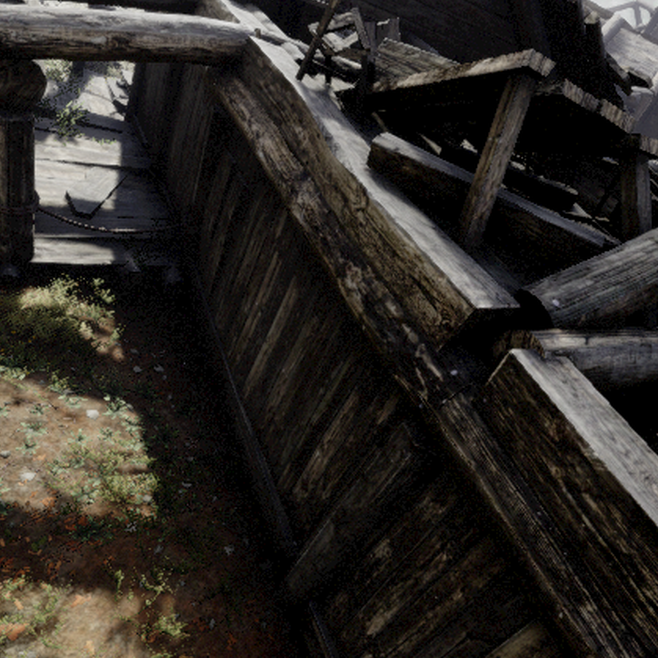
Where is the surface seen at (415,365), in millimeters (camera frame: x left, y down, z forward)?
(-553, 238, 3129)

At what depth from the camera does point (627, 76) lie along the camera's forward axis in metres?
8.31

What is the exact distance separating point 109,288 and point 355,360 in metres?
4.66

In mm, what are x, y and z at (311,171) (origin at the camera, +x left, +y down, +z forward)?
(130, -1336, 4501)

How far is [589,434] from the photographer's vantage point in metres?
2.23

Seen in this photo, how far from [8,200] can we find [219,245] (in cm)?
225

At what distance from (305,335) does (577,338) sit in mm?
2374

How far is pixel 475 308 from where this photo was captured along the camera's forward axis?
283 centimetres

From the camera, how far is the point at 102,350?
20.3 feet

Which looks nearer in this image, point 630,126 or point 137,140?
point 630,126

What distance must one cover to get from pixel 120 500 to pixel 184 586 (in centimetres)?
100

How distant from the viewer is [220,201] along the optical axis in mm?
6241

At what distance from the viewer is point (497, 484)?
99.8 inches

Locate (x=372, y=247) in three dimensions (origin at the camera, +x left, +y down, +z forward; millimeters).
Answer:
(-330, -572, 3666)

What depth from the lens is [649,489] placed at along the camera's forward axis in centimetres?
205

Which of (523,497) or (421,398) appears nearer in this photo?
(523,497)

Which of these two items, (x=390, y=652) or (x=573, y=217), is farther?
(x=573, y=217)

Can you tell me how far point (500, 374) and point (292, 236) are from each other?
2736 millimetres

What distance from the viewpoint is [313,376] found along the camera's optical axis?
14.3 ft

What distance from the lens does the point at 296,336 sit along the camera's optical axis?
4.68 meters

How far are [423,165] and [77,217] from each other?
18.0ft

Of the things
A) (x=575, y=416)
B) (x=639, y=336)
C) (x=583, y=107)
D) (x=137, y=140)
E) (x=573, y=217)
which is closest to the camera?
(x=575, y=416)

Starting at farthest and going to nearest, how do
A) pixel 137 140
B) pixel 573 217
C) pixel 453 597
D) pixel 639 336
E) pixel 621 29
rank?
pixel 621 29 > pixel 137 140 > pixel 573 217 > pixel 639 336 > pixel 453 597
